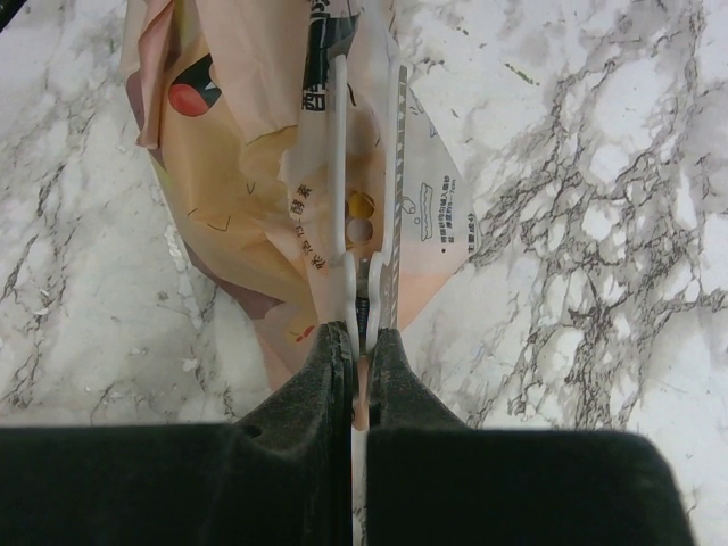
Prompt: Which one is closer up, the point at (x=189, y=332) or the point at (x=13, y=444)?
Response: the point at (x=13, y=444)

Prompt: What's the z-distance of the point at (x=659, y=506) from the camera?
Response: The camera is 3.0 centimetres from the point at (x=659, y=506).

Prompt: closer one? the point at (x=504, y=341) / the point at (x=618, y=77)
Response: The closer one is the point at (x=504, y=341).

